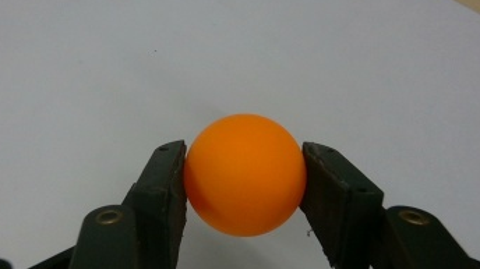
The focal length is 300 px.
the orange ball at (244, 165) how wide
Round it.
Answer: 4cm
